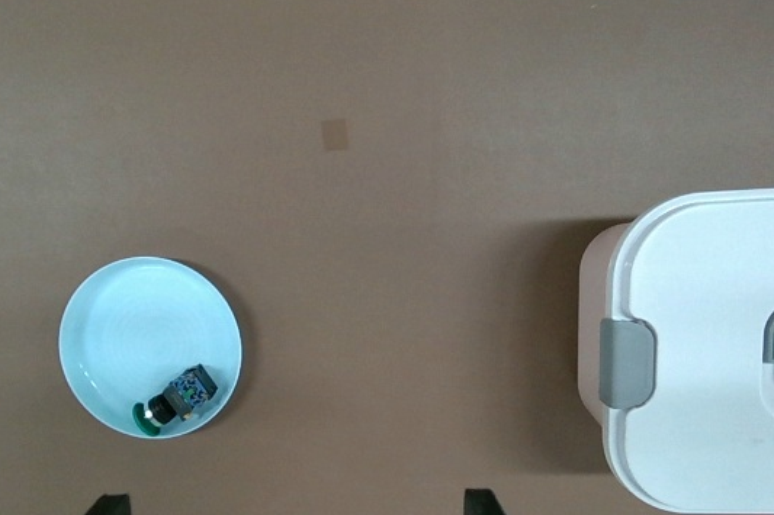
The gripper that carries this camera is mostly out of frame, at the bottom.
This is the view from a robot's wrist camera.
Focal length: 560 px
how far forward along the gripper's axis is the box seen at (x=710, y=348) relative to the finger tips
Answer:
To be level with the box seen at (x=710, y=348), the gripper must still advance 23.0cm.
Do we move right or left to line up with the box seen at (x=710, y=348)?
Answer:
To grasp the box seen at (x=710, y=348), the jaws have to slide right.
